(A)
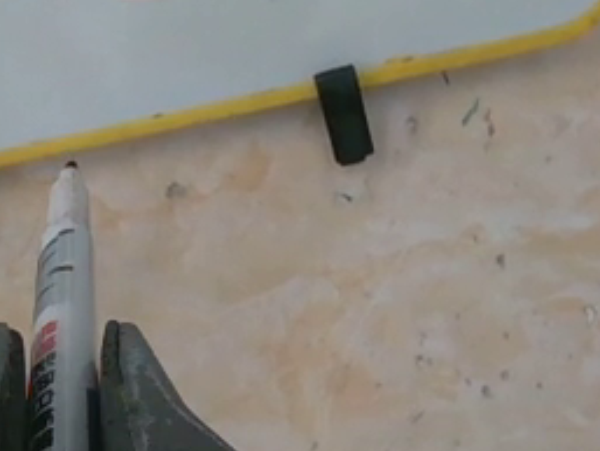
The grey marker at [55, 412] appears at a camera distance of 117mm.
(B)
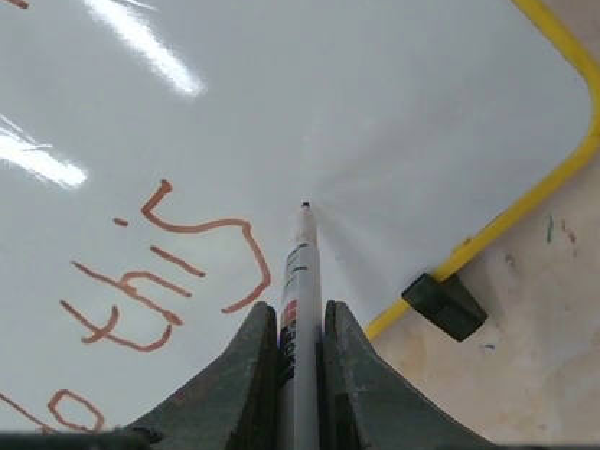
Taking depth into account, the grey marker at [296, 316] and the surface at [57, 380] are 177mm apart.
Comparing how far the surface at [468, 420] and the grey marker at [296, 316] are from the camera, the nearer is the grey marker at [296, 316].
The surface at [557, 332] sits 228mm from the camera.
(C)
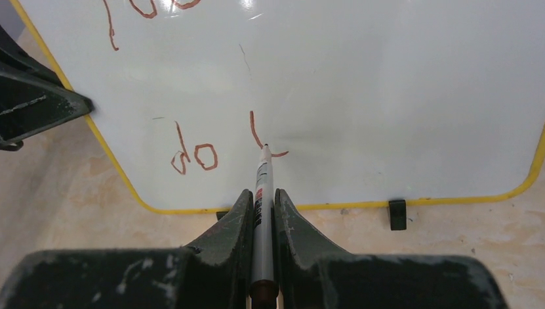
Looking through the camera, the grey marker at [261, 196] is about 135mm away.
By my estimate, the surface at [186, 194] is 281mm from the camera.
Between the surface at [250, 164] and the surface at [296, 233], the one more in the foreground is the surface at [296, 233].
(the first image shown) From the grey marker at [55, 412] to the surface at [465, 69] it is 273mm.
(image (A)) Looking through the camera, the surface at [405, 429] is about 320mm away.
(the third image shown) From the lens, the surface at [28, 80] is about 225mm away.
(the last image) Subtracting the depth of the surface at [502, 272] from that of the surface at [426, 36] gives -55mm.
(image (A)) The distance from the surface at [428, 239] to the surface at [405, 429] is 62mm.
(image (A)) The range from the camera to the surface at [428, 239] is 343mm.
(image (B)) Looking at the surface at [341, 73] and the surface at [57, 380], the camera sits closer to the surface at [341, 73].
